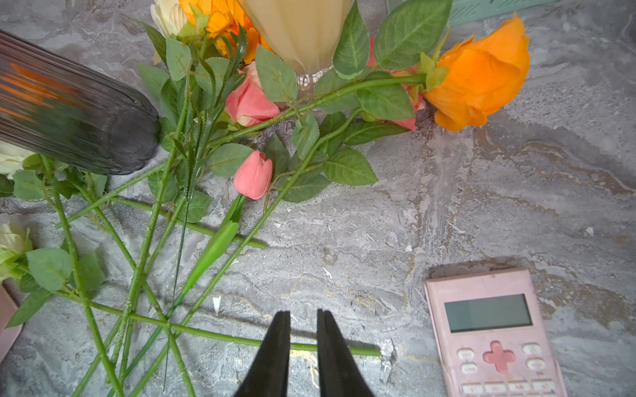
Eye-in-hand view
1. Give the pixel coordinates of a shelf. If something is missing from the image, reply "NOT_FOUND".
NOT_FOUND
